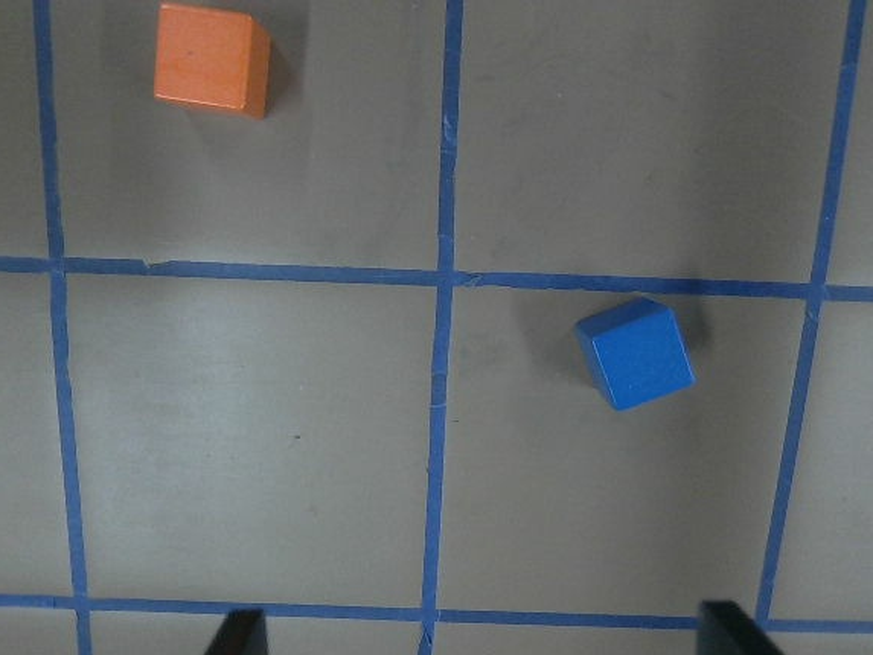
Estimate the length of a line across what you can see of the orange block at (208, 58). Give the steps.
True span ≈ 6.3 cm
Edge pixels: (156, 51), (270, 68)
Apparent span = √((270 − 156)² + (68 − 51)²) = 115 px
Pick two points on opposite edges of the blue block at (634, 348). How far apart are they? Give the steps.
True span ≈ 6.5 cm
Edge pixels: (618, 305), (655, 400)
Apparent span = √((655 − 618)² + (400 − 305)²) = 102 px
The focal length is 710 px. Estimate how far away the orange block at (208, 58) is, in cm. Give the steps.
Depth = focal length × true span ÷ apparent span = 710 × 6.3 ÷ 115 = 38.9 cm
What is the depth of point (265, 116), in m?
0.427
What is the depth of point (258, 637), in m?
0.139
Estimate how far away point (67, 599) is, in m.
0.499
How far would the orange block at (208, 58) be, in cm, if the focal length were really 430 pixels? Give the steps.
Depth = focal length × true span ÷ apparent span = 430 × 6.3 ÷ 115 = 23.6 cm
